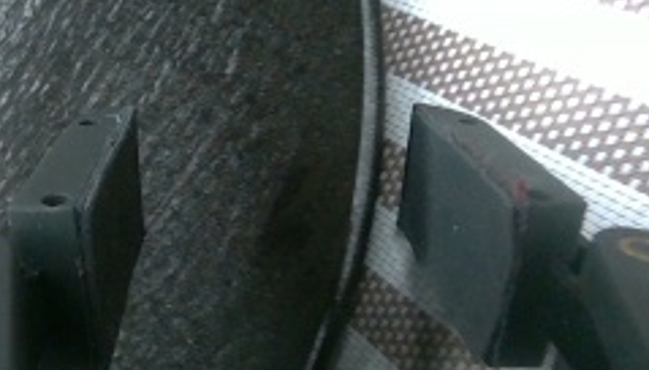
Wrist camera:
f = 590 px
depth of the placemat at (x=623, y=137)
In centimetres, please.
10.3 centimetres
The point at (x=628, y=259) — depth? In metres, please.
0.076 metres
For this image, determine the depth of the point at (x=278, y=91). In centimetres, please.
13.9 centimetres
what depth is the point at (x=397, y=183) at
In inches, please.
4.5 inches
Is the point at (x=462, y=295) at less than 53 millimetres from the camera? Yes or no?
no
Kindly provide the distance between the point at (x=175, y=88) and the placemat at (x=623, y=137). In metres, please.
0.106 metres
